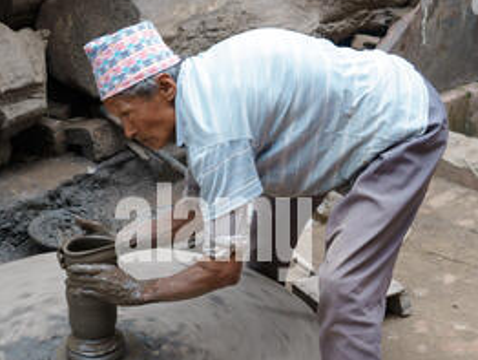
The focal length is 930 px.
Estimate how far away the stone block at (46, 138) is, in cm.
480.9
